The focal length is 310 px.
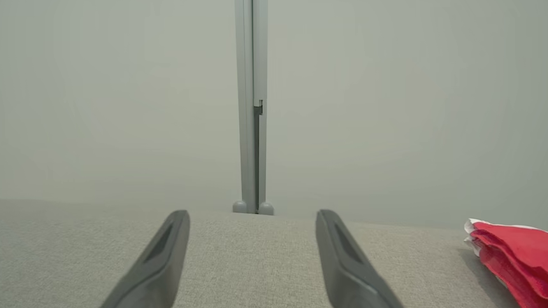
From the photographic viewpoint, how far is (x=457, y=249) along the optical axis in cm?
39.6

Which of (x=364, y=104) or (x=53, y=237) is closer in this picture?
(x=53, y=237)

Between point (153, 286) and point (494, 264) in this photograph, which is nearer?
point (153, 286)

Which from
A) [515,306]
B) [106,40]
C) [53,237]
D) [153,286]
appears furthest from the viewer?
[106,40]

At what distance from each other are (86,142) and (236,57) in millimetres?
485

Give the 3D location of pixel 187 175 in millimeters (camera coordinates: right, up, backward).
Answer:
(-237, -58, -838)

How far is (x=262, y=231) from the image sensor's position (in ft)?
1.392

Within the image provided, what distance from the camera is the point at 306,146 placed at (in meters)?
0.780

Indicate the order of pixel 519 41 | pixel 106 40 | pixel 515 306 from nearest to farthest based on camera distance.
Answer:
pixel 515 306 → pixel 519 41 → pixel 106 40

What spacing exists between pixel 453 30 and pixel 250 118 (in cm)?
45.3

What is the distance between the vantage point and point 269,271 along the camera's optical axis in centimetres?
32.4

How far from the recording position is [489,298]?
29.8cm

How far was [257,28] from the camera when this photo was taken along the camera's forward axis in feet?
2.388

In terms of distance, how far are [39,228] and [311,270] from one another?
0.381 m

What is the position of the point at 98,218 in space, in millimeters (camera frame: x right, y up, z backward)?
(-268, -98, -451)

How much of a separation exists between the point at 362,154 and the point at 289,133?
0.179m

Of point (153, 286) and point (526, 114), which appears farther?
point (526, 114)

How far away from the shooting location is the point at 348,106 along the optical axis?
2.433 ft

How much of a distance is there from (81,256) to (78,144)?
0.624 m

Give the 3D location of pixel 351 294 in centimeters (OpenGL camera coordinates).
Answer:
(1.9, -3.5, -7.6)

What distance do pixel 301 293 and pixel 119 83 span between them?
2.374ft

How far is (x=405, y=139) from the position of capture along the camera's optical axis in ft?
2.434

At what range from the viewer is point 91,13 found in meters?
0.753
